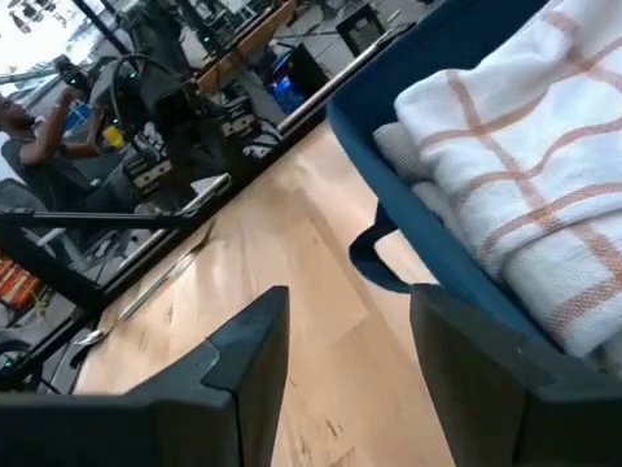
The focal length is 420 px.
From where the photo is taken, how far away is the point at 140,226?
74.3cm

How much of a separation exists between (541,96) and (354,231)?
0.702 feet

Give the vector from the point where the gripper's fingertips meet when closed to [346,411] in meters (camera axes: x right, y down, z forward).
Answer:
(0.011, 0.092, 0.152)

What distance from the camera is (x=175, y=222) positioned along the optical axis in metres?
0.75

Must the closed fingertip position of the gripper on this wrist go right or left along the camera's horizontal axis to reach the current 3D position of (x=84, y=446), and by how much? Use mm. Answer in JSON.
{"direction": "left", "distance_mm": 30}

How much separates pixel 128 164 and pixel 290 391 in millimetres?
365

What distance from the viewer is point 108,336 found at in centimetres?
63.3

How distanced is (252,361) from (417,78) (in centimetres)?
25.2

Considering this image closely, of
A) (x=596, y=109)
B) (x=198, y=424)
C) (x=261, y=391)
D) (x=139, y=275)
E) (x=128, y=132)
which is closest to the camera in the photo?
(x=198, y=424)

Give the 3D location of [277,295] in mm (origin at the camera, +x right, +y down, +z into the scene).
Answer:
(-7, 14, 95)

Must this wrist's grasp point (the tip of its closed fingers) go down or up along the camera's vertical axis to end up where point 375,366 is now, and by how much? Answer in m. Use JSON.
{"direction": "down", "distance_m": 0.067}

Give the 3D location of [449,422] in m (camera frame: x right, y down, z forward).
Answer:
(0.028, 0.039, 0.085)

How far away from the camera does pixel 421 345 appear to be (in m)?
0.10

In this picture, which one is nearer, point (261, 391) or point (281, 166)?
point (261, 391)

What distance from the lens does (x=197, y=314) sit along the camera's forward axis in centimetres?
48.3

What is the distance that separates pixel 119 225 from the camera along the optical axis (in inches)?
28.90

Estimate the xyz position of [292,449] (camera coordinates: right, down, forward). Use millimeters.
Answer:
(-12, 137, 266)

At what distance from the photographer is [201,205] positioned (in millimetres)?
735

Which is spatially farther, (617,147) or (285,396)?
(285,396)

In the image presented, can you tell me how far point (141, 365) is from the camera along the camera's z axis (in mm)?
485

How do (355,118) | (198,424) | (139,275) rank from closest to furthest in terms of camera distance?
(198,424) → (355,118) → (139,275)

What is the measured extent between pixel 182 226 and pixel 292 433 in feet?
1.80

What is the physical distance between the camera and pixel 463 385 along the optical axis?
0.08 m

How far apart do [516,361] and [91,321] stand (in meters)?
0.84

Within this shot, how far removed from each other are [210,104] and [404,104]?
1.225ft

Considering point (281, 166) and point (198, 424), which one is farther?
point (281, 166)

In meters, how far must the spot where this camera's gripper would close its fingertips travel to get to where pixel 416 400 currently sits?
0.16
